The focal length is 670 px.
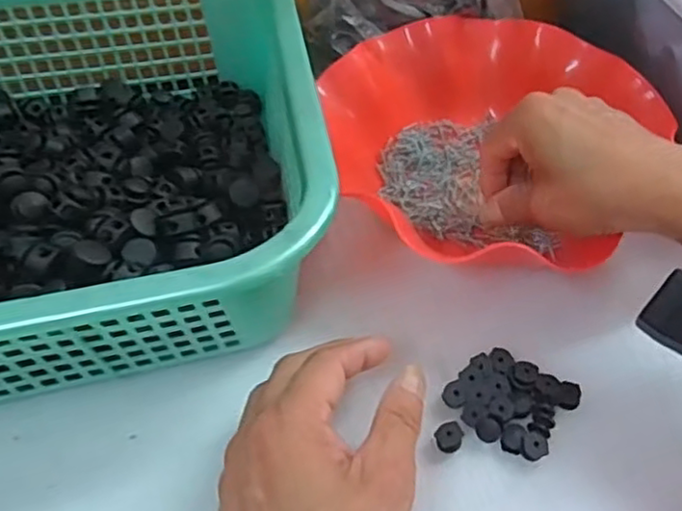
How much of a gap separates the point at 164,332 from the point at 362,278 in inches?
4.93

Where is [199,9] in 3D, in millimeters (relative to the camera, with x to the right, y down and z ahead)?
(-97, -177, 501)

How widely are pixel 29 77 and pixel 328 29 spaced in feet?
0.69

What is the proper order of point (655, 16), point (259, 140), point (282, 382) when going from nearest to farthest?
point (282, 382), point (655, 16), point (259, 140)

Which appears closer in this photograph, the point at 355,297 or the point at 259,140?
the point at 355,297

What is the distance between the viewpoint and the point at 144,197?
1.293 feet

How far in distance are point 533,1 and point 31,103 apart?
15.87 inches

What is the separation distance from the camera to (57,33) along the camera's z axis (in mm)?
503

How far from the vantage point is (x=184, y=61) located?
1.707 feet

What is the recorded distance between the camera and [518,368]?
0.35 meters

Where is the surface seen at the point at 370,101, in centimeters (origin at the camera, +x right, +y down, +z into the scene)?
(2.2, -10.5, 45.8)

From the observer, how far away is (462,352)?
0.37m

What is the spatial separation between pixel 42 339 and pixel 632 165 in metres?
0.28

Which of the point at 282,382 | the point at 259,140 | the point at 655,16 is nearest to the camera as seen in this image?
the point at 282,382

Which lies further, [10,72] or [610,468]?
[10,72]

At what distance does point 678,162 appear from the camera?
295 mm

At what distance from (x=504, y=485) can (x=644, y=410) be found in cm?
9.0

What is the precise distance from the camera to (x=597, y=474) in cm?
32.5

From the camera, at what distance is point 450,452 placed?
1.096ft

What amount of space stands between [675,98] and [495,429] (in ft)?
0.81

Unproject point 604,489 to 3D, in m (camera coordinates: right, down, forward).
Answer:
(0.133, 0.119, 0.321)

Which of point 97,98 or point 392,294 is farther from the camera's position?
point 97,98

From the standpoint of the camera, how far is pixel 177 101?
517 mm
